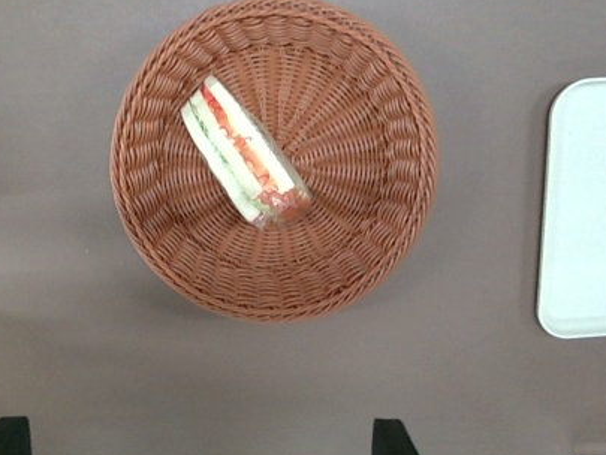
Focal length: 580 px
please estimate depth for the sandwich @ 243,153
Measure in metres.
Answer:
Approximately 0.471 metres
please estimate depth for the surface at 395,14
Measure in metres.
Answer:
Approximately 0.552 metres
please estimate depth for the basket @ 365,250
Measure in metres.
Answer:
Approximately 0.567 metres
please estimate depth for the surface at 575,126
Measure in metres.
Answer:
Approximately 0.589 metres
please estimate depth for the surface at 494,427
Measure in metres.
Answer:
Approximately 0.666 metres
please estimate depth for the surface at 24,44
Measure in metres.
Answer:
Approximately 0.529 metres
